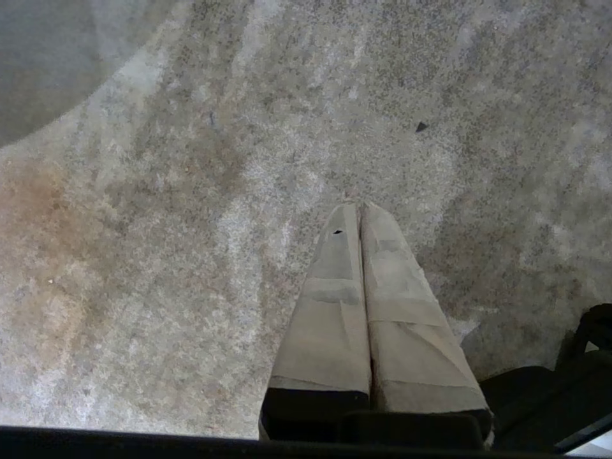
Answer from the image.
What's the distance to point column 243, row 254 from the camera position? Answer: Point column 243, row 254 lies at roughly 534 millimeters from the camera.
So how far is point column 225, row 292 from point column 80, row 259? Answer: Point column 80, row 259 lies at a distance from point column 225, row 292 of about 198 millimeters.
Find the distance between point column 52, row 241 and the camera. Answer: The depth at point column 52, row 241 is 552 millimeters.
